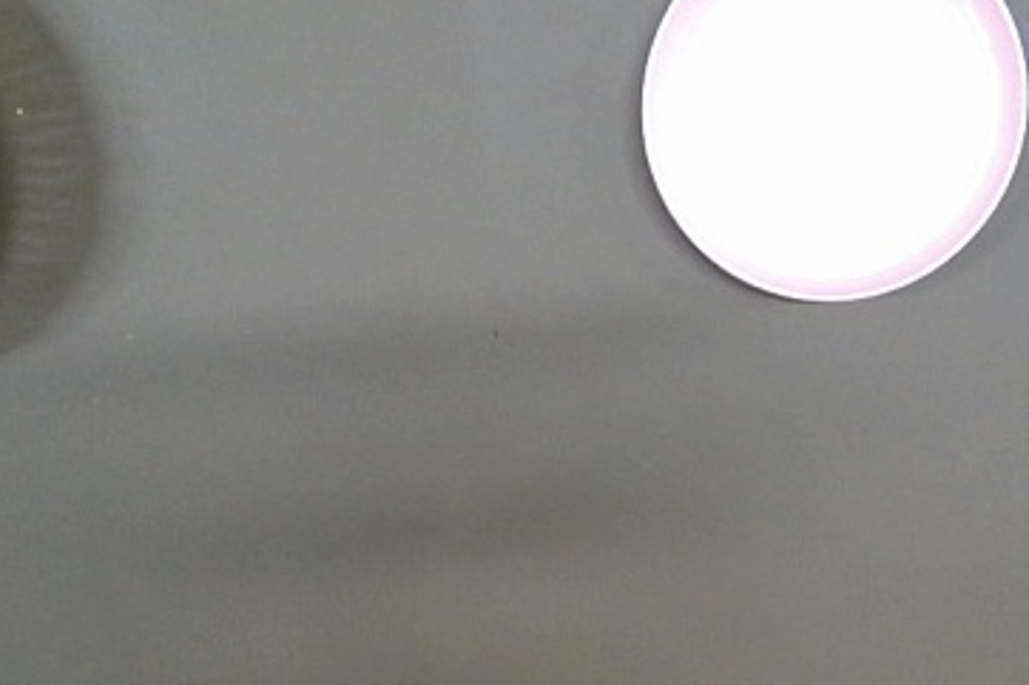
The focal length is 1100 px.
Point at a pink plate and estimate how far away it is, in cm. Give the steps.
Position in the image: (834, 83)
Edges: (643, 103), (1024, 103)
Size in pixels = 1024 - 643 = 381 px
Physical size: about 19.6 cm
Depth = focal length * physical size / size in pixels = 1100 * 19.6 / 381 = 56.6 cm
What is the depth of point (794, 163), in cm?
58.2
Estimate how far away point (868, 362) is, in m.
0.615
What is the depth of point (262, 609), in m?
0.669
